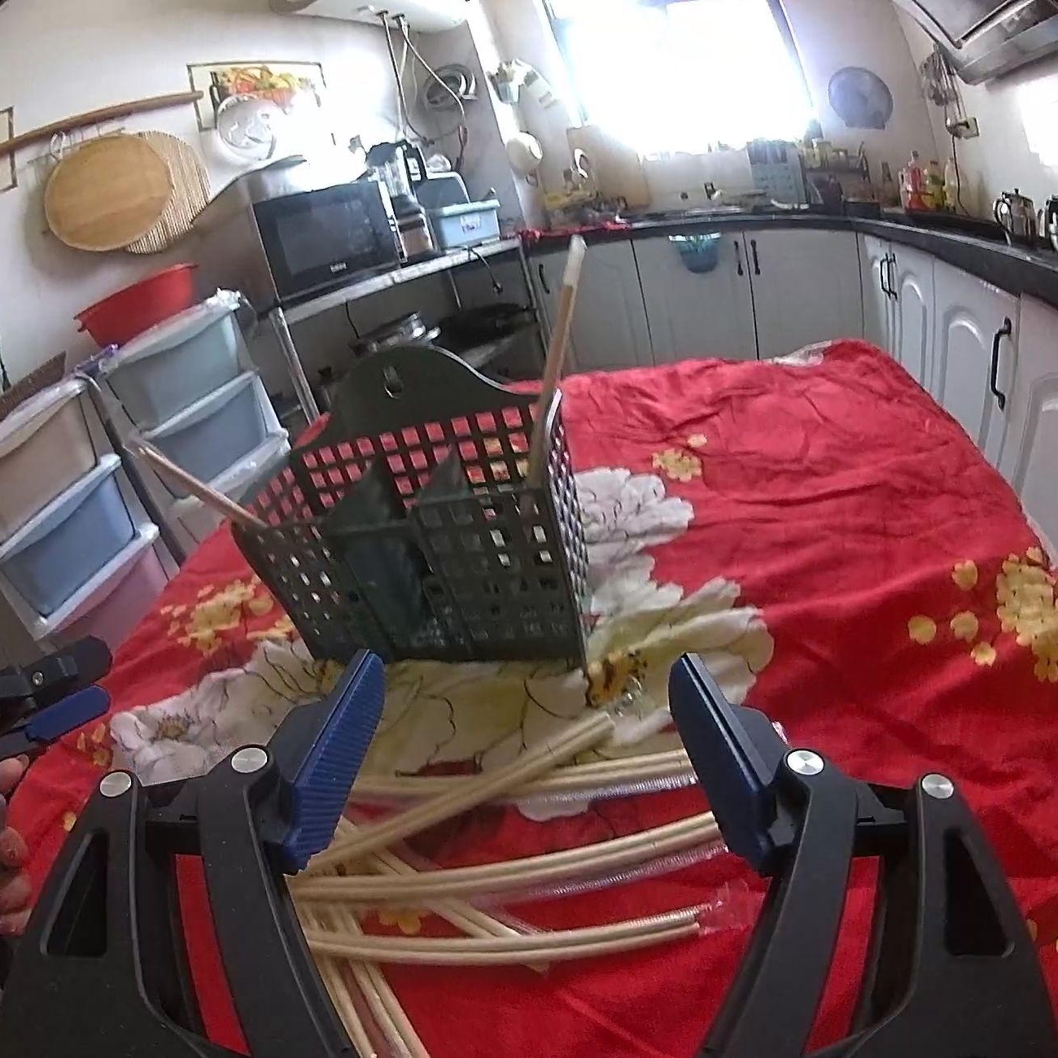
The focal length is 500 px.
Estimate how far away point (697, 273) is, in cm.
153.1
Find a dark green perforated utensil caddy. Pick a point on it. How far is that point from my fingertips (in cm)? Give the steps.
Where the fingertips would meet: at (530, 673), depth ≈ 12.9 cm
Dark green perforated utensil caddy: at (407, 538), depth ≈ 22.5 cm
Ahead = object depth - fingertip depth = 22.5 - 12.9 = 9.6 cm
Right of the fingertips ≈ -5.6 cm
Down from the fingertips ≈ -3.5 cm
Total distance = sqrt(ahead^2 + right^2 + down^2) = sqrt(9.6^2 + (-5.6)^2 + (-3.5)^2) = 11.7 cm
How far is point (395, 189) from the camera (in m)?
1.209
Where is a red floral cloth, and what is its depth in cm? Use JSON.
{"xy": [927, 630], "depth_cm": 18.8}
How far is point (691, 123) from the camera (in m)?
1.595
